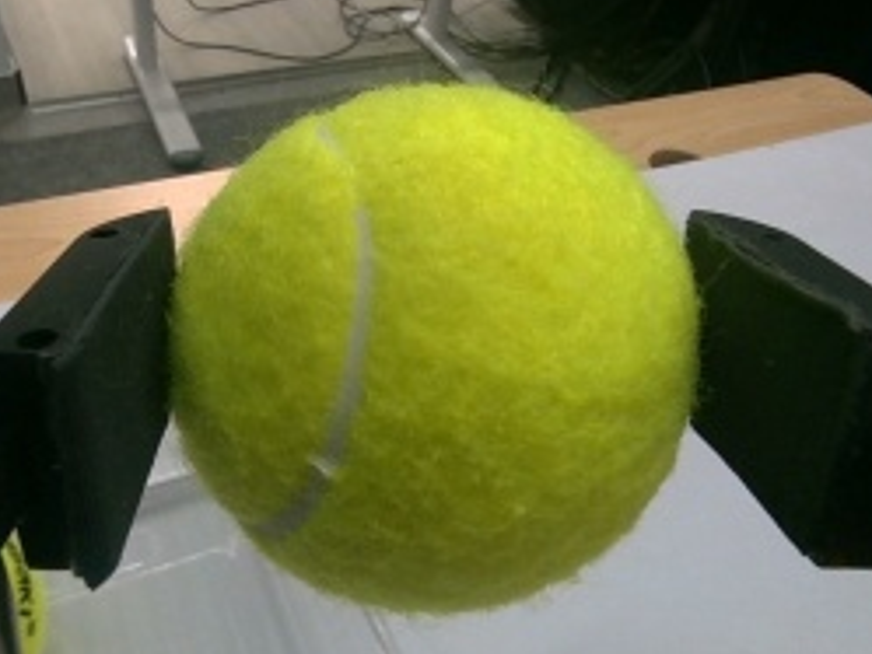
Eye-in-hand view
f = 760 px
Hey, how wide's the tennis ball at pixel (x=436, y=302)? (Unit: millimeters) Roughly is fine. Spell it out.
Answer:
Sixty-six millimetres
